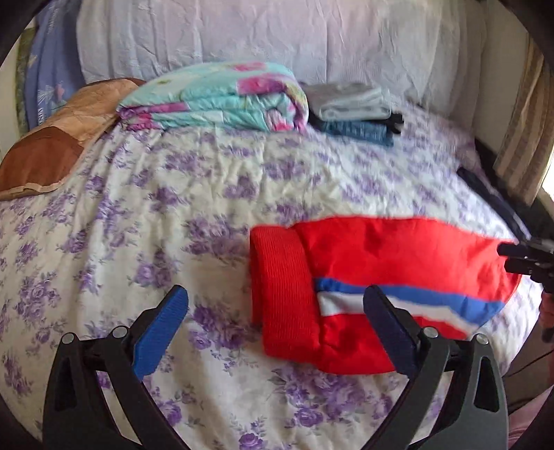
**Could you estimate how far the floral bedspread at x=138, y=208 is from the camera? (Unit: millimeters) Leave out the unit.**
214

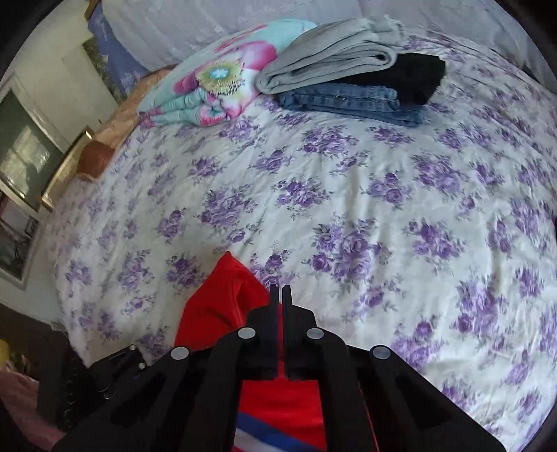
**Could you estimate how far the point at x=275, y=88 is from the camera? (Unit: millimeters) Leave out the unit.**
302

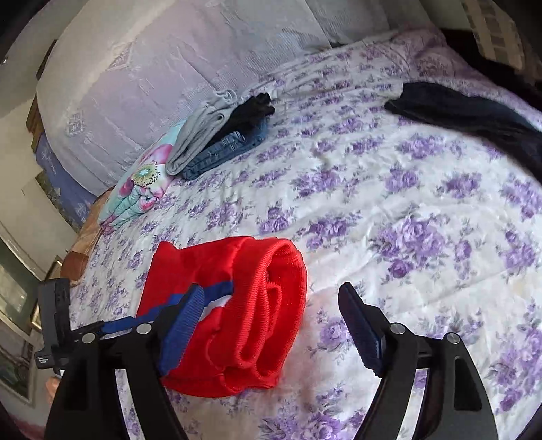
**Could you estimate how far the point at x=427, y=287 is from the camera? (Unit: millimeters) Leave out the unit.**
121

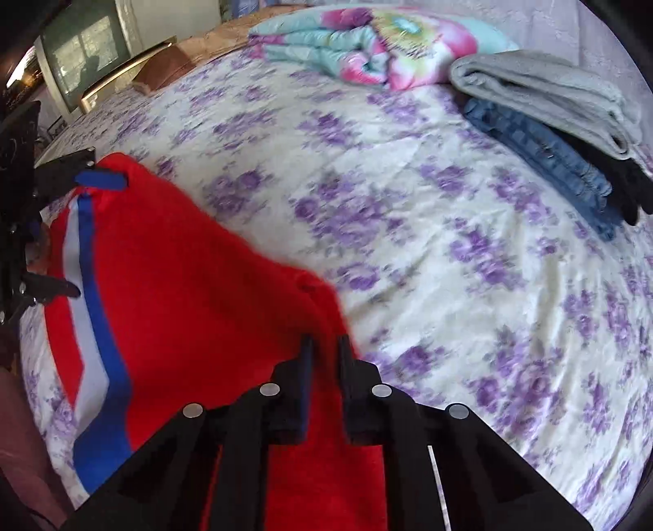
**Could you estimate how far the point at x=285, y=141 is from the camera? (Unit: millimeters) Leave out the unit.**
178

